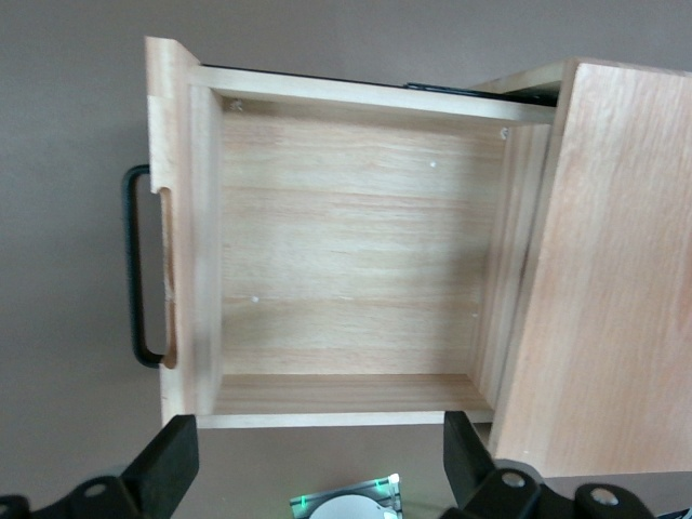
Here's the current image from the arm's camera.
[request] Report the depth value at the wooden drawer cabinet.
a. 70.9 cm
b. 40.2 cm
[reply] b
